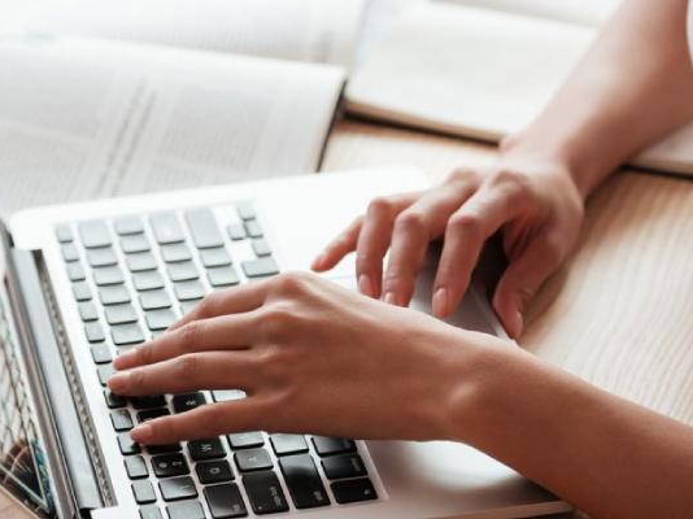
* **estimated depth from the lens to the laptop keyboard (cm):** 94.7
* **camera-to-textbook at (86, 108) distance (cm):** 109.9
